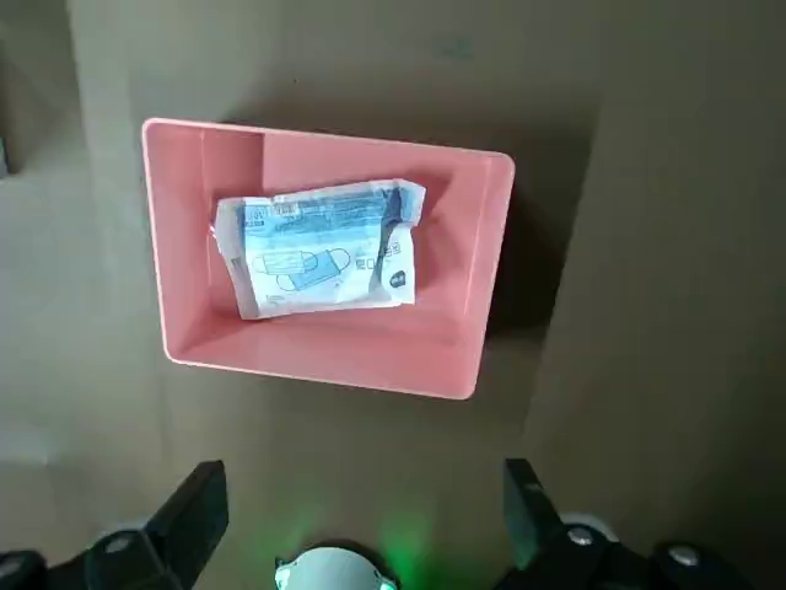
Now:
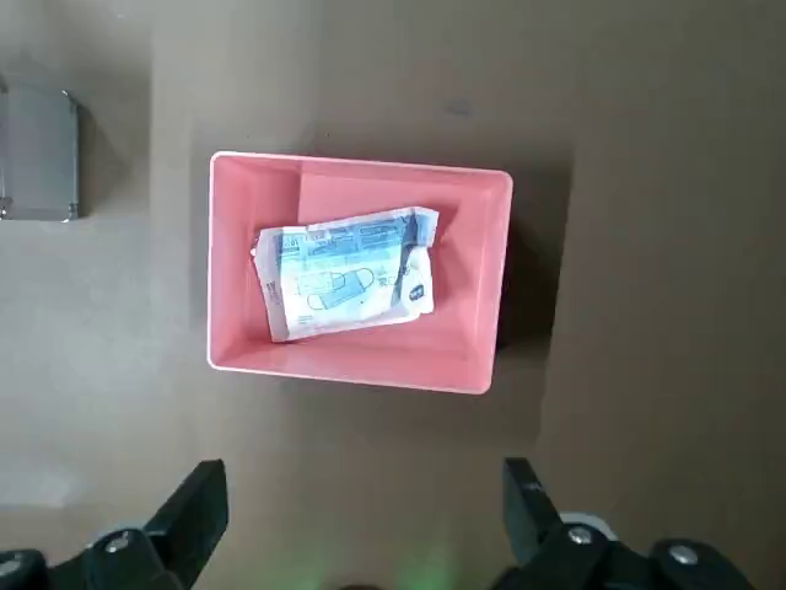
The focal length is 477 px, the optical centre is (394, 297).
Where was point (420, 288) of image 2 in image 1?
[402, 275]
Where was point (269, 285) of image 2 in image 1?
[234, 261]
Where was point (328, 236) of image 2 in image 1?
[297, 210]
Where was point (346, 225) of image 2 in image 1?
[318, 198]
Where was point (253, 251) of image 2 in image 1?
[212, 224]
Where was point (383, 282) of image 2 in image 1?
[361, 264]
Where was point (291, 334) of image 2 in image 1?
[262, 313]
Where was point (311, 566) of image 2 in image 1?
[293, 523]
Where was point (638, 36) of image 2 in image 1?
out of view
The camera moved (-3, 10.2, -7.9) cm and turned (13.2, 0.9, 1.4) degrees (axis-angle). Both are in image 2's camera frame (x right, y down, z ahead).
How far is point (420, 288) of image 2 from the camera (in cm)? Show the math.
In image 1: (402, 275)
Lens distortion: small
Corrected for the turn = (402, 275) rotated by (-13.2, -0.9, -1.4) degrees = (395, 386)
Disparity in y = 386 − 288 = 98 px
Pixels from centre = 386 − 297 = 89 px
Depth = (focal length × move down − pixels from centre × move ahead) / disparity = (477 × 10.2 − 89 × (-7.9)) / 98 = (4865.4 − (-703.1)) / 98 = 5568.5 / 98 = 56.8 cm
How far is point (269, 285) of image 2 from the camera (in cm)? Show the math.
In image 1: (234, 261)
Lens distortion: small
Corrected for the turn = (234, 261) rotated by (-13.2, -0.9, -1.4) degrees = (224, 376)
Disparity in y = 376 − 285 = 91 px
Pixels from centre = 376 − 297 = 79 px
Depth = (focal length × move down − pixels from centre × move ahead) / disparity = (477 × 10.2 − 79 × (-7.9)) / 91 = (4865.4 − (-624.1)) / 91 = 5489.5 / 91 = 60.3 cm
